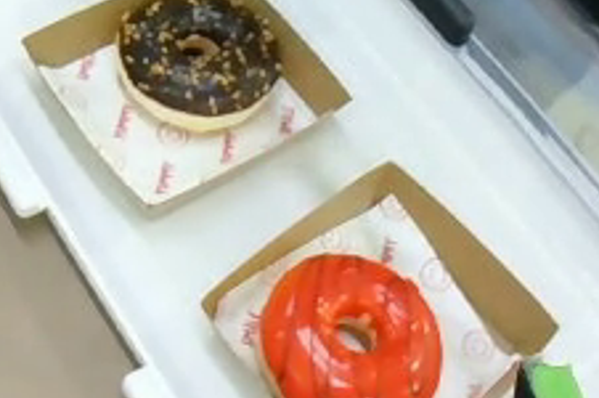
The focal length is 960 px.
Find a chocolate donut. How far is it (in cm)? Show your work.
Location: (194, 54)
Edges: (120, 59), (276, 59)
Apparent size = 276 - 120 = 156 px
Real size ≈ 8.9 cm
Depth = focal length * real size / apparent size = 960 * 8.9 / 156 = 54.8 cm
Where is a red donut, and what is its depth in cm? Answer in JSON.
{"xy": [348, 332], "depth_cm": 45.5}
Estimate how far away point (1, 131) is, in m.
0.496
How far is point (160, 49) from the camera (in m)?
0.538
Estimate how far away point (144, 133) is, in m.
0.529
